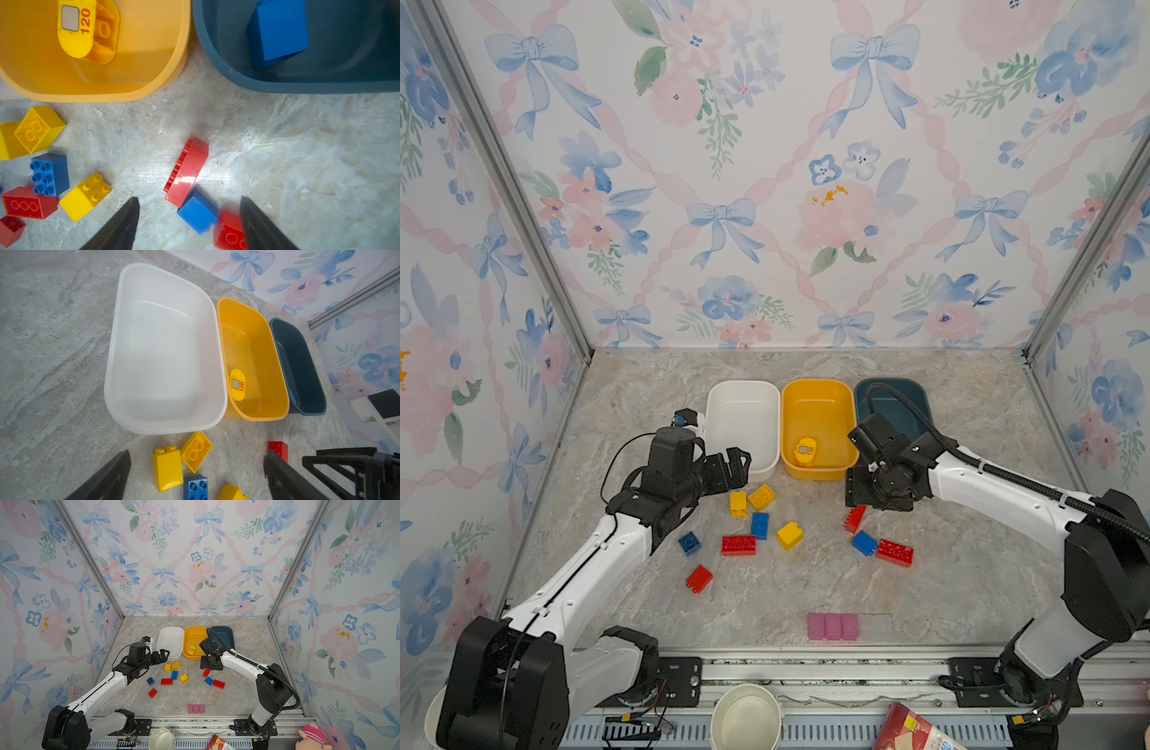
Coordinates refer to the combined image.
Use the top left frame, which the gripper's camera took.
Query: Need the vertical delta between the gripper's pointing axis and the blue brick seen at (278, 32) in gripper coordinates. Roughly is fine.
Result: up 4 inches
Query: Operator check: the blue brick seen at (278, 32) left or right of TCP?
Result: right
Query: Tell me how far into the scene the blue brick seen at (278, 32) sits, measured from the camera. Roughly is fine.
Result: 4 inches
